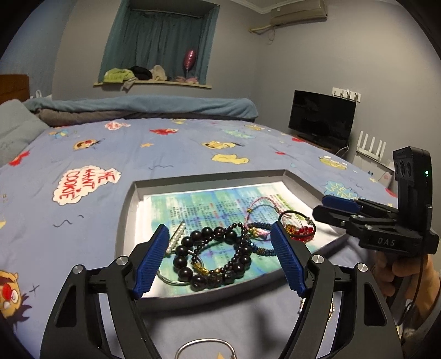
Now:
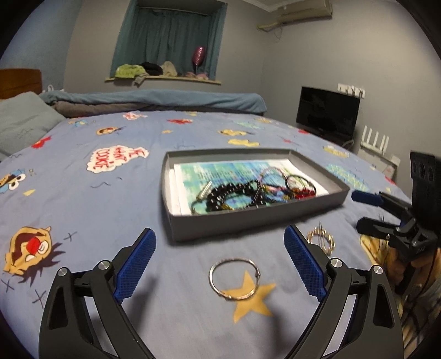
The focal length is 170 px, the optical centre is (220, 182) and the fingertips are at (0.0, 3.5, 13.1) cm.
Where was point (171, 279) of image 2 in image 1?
out of view
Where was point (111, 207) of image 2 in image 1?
[70, 256]
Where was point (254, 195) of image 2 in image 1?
[237, 244]
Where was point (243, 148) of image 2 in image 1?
[227, 173]
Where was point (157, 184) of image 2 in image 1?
[116, 228]
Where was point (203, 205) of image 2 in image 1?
[170, 262]
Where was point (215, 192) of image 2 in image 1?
[186, 243]
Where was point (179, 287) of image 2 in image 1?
out of view
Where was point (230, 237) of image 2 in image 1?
[201, 311]
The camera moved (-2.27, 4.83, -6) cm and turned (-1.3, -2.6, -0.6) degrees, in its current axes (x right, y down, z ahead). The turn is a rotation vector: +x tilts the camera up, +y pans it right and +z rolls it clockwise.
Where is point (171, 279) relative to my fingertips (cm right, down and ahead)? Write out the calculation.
Match in image 1: out of view, so can't triangulate
Depth by eye ≈ 12.8 cm
Right of the camera ≈ -4.4 cm
Down from the camera ≈ 8.5 cm
Offset = (right, down, depth) - fingertips = (-4.4, 8.5, 12.8) - (0.0, 3.5, 13.1) = (-4.4, 5.0, -0.3) cm
Between the fingers? no
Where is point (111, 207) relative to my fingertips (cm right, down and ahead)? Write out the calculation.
Match in image 1: (70, 256)
Lens distortion: too large to triangulate
Depth by eye ≈ 19.4 cm
Right of the camera ≈ -14.7 cm
Down from the camera ≈ 3.3 cm
Offset = (right, down, depth) - fingertips = (-14.7, 3.3, 19.4) - (0.0, 3.5, 13.1) = (-14.7, -0.2, 6.3) cm
Between the fingers? no
